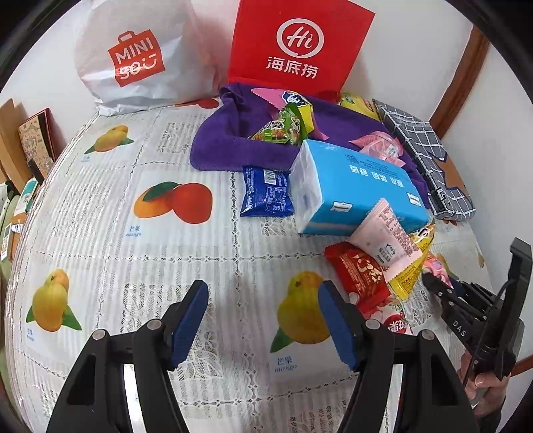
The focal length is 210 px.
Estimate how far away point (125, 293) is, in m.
0.134
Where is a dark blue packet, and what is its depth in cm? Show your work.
Pixel: (266, 193)
Endpoints: (245, 191), (289, 192)
Size in the image = sqrt((289 - 245)**2 + (192 - 191)**2) = 44 px
Real size ~ 4.5 cm
Distance = focal length * real size / size in the image = 210 * 4.5 / 44 = 21.5 cm
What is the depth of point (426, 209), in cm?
28.4
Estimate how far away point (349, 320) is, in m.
0.077
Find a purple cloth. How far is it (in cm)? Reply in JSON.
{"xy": [223, 140], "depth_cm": 20.0}
